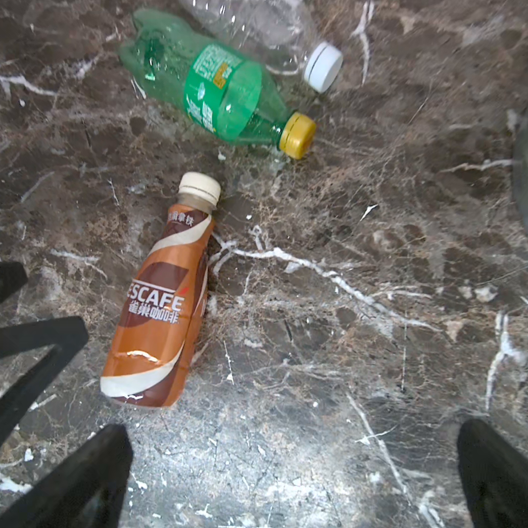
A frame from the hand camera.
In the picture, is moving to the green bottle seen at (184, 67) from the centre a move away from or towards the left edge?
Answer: towards
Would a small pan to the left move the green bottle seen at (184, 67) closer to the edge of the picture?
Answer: no
